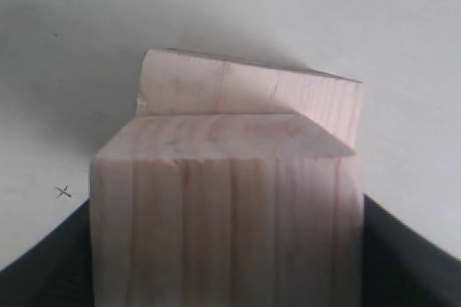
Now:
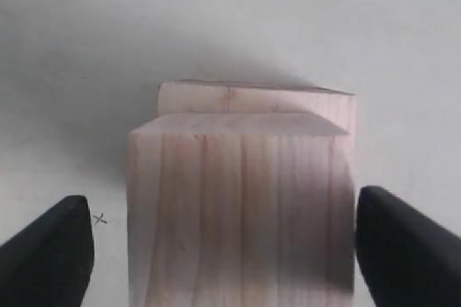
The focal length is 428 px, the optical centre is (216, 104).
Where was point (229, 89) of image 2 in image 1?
[224, 63]
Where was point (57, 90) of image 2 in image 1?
[26, 46]
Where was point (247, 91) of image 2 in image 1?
[244, 68]
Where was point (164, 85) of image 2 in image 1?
[150, 52]
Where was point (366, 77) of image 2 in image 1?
[365, 64]
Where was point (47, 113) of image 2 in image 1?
[12, 72]
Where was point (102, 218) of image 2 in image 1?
[66, 191]
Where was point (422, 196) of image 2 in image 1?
[408, 194]
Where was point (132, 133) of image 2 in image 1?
moved
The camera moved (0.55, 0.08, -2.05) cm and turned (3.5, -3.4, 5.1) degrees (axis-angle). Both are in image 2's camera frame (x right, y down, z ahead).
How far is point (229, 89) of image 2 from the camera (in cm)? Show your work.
Same point in image 1: (224, 63)
Lens distortion: small
With the camera's turn undone = (224, 63) rotated by (-3.5, 3.4, -5.1) degrees = (247, 87)
Shift in x = 247 - 229 = 18 px
Pixels from centre = 247 - 216 = 31 px
Depth = (focal length · move right - pixels from centre · move ahead) / shift = (428 · 0.55 - 31 · (-2.05)) / 18 = (235.4 - (-63.55)) / 18 = 298.95 / 18 = 16.6 cm
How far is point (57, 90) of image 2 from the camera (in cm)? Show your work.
Same point in image 1: (26, 46)
Lens distortion: small
With the camera's turn undone = (26, 46) rotated by (-3.5, 3.4, -5.1) degrees = (53, 89)
Shift in x = 53 - 57 = -4 px, too small to triangulate
Depth by eye ≈ 25.5 cm
